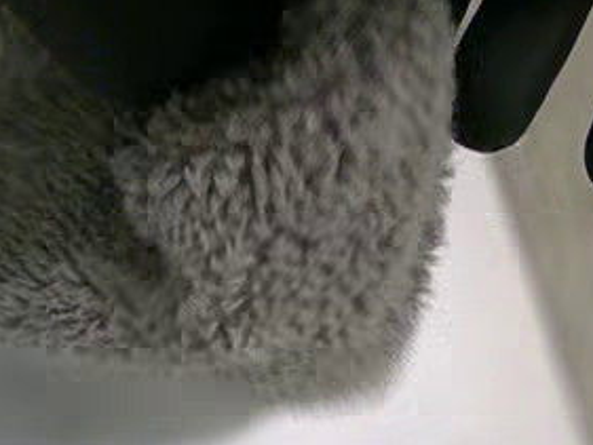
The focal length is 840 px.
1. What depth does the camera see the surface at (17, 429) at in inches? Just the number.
8.9
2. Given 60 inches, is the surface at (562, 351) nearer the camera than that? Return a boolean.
True
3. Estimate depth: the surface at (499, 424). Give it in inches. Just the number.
19.8
